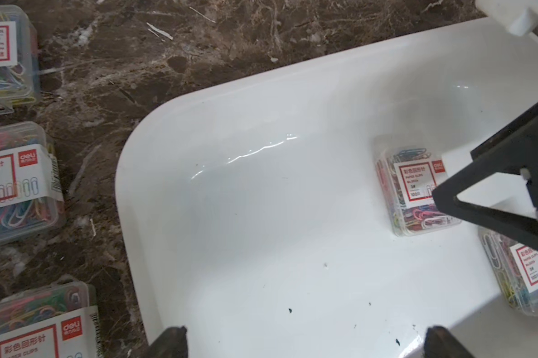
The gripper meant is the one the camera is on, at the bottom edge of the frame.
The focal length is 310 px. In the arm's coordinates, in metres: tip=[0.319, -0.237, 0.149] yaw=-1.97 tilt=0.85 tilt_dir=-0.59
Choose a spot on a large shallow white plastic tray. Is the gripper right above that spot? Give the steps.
Large shallow white plastic tray: at (269, 260)
Where the gripper would land: (265, 317)
Error right in the image ≈ 0.001 m
Error up in the image ≈ 0.036 m
Image right, in the arm's axes = (cos(yaw), sin(yaw)) = (cos(-1.97), sin(-1.97)) = (-0.389, -0.921)
Image up, in the arm's axes = (-sin(yaw), cos(yaw)) = (0.921, -0.389)
Move = error right * image right + error up * image up = 0.001 * (-0.389, -0.921) + 0.036 * (0.921, -0.389) = (0.033, -0.015) m
Target = tip + move = (0.319, -0.237) + (0.033, -0.015) = (0.352, -0.252) m
Length of the move = sqrt(0.033^2 + (-0.015)^2) = 0.036 m
Lined up (within 0.02 m)? 0.036 >= 0.02, so no
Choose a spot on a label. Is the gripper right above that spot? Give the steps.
Label: at (49, 355)
Where the gripper would land: (265, 317)
Error right in the image ≈ -0.122 m
Error up in the image ≈ -0.015 m
Image right, in the arm's axes = (cos(yaw), sin(yaw)) = (cos(-1.97), sin(-1.97)) = (-0.389, -0.921)
Image up, in the arm's axes = (-sin(yaw), cos(yaw)) = (0.921, -0.389)
Move = error right * image right + error up * image up = -0.122 * (-0.389, -0.921) + (-0.015) * (0.921, -0.389) = (0.034, 0.118) m
Target = tip + move = (0.319, -0.237) + (0.034, 0.118) = (0.353, -0.119) m
Length of the move = sqrt(0.034^2 + 0.118^2) = 0.123 m
Lined up (within 0.02 m)? 0.123 >= 0.02, so no
